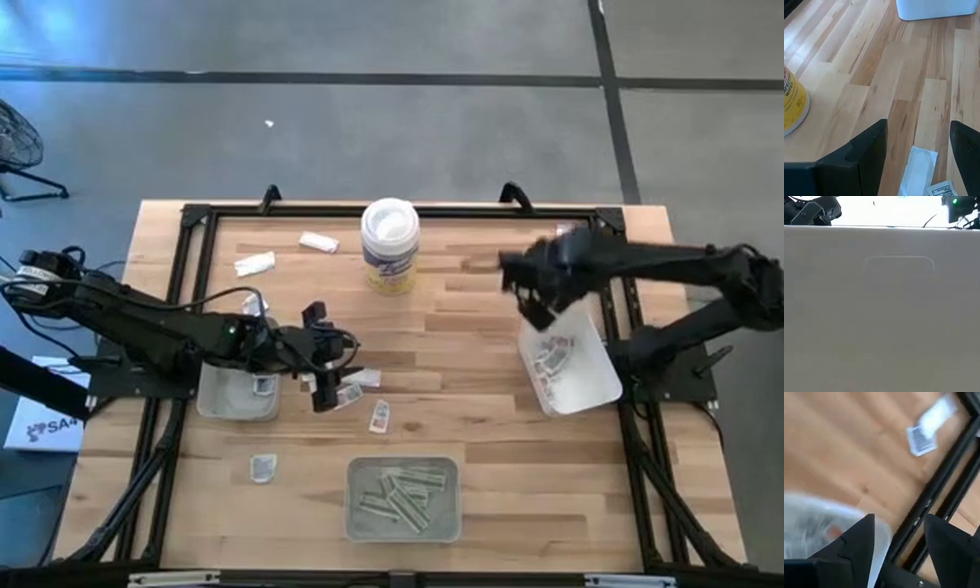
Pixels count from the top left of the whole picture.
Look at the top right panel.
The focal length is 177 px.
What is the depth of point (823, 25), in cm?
40.6
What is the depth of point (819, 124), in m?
0.260
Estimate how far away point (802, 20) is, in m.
0.424
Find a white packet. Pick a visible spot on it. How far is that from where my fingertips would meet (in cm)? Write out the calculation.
Where the fingertips would meet: pixel (922, 130), depth ≈ 11.0 cm
White packet: pixel (918, 167), depth ≈ 21.7 cm
Forward = object depth − fingertip depth = 21.7 − 11.0 = 10.7 cm
Right of the fingertips ≈ 0.5 cm
Down from the fingertips ≈ 6.4 cm
Total distance = √(forward² + right² + down²) = √(10.7² + 0.5² + 6.4²) = 12.5 cm
